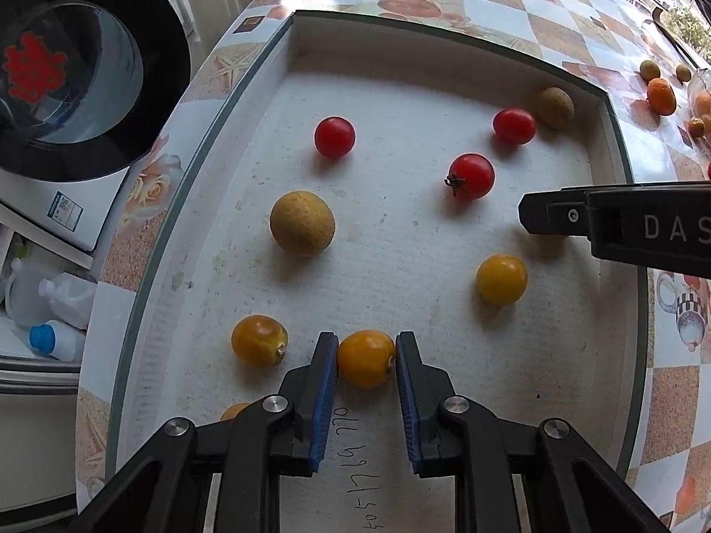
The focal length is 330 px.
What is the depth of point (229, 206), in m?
0.150
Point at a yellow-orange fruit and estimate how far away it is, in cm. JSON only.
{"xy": [365, 358], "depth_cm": 10.9}
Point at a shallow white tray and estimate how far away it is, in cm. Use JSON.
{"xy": [445, 37], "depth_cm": 16.0}
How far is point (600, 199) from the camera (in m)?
0.070
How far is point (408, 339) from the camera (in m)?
0.112
